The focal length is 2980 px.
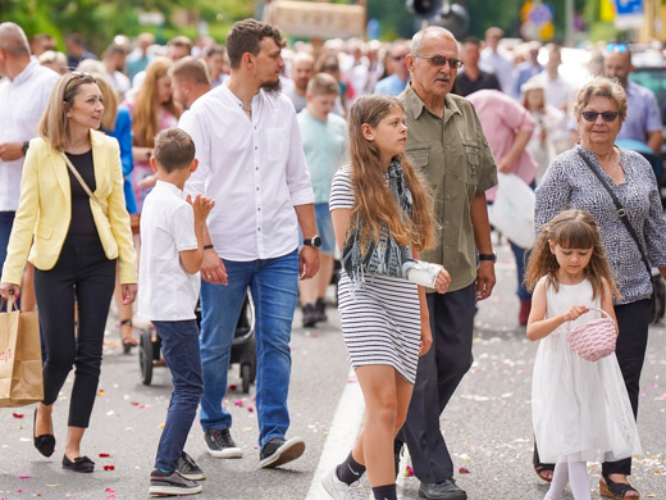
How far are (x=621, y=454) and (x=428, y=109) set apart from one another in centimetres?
192

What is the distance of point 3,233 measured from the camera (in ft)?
55.2

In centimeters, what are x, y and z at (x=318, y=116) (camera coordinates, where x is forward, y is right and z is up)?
(2248, -11, 101)

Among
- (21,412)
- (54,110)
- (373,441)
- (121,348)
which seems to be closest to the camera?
(373,441)

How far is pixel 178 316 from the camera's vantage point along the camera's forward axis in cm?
1307

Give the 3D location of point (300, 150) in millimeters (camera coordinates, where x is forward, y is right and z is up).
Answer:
(14230, -156, 474)

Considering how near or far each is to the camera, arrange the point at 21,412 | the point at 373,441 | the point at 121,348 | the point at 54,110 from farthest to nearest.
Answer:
the point at 121,348 > the point at 21,412 > the point at 54,110 > the point at 373,441

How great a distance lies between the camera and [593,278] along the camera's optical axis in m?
12.1

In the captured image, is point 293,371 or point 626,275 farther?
point 293,371

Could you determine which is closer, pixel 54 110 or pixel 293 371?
pixel 54 110

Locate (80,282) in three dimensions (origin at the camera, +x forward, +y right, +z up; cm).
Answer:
(1382, -117, -15)

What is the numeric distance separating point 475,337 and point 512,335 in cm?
48

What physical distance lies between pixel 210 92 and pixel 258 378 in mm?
1390

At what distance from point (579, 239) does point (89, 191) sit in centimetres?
273

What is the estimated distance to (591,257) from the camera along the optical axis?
12.1 metres

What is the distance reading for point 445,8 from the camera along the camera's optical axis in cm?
3645

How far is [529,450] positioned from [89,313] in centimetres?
229

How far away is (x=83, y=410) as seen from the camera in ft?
45.4

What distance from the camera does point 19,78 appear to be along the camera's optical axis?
16883 mm

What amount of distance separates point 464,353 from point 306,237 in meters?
1.23

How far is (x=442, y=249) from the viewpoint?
42.3ft

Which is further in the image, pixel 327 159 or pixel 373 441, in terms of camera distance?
pixel 327 159

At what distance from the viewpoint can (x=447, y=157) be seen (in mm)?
12874
